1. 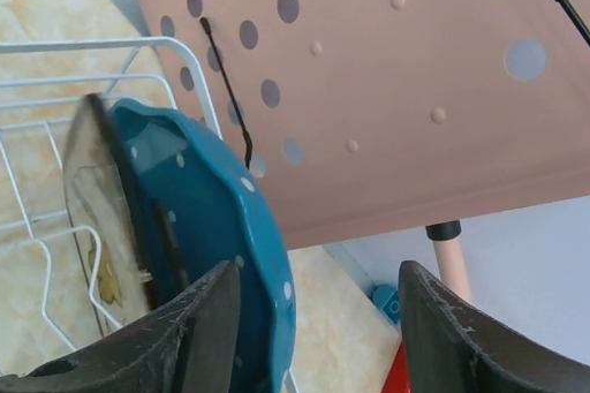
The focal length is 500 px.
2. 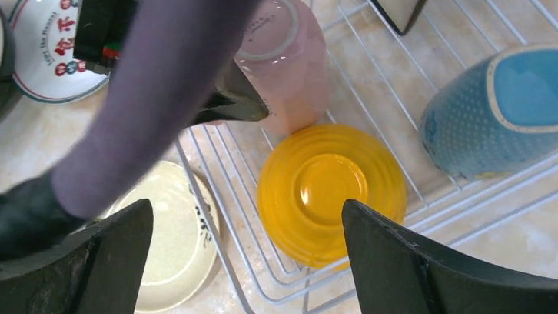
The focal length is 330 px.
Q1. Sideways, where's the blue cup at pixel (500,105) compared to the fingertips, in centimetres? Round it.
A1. 14 cm to the right

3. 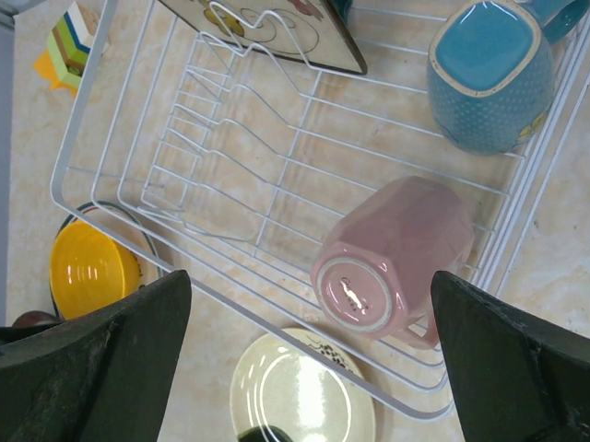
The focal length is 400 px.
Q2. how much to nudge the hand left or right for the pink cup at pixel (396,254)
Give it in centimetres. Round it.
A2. 4 cm to the right

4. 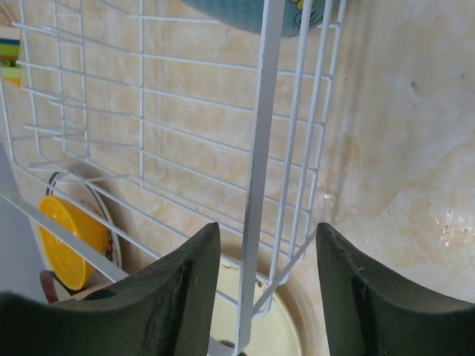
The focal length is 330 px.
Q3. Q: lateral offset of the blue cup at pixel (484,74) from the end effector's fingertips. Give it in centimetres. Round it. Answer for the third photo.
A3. 9 cm to the right

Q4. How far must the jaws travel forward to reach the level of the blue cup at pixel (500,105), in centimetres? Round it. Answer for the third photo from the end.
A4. 6 cm

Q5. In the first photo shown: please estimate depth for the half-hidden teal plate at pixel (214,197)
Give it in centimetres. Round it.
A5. 23 cm

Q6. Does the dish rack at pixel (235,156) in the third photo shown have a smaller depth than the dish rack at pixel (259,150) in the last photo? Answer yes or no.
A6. no

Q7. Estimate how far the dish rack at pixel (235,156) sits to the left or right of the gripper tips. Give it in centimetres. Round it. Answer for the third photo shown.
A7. 9 cm to the left

